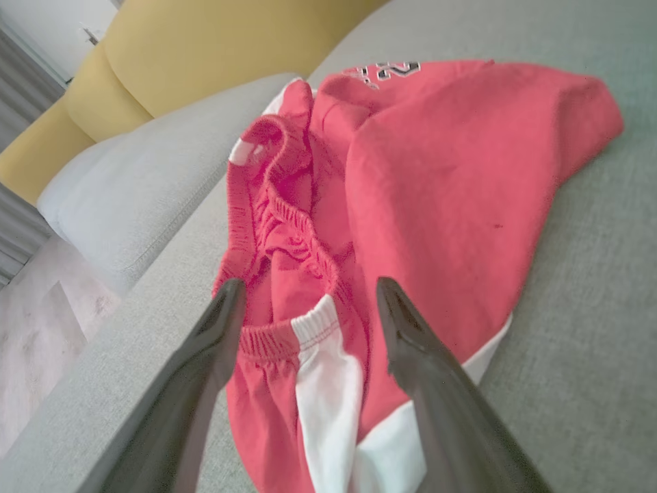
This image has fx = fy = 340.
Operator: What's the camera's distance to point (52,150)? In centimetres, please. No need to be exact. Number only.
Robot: 213
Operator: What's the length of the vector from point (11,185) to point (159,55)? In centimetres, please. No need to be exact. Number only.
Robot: 189
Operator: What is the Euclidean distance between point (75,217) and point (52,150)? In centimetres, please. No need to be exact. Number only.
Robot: 180
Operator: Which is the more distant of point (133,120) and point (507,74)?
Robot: point (133,120)
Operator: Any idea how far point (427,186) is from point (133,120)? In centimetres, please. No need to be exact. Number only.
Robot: 179
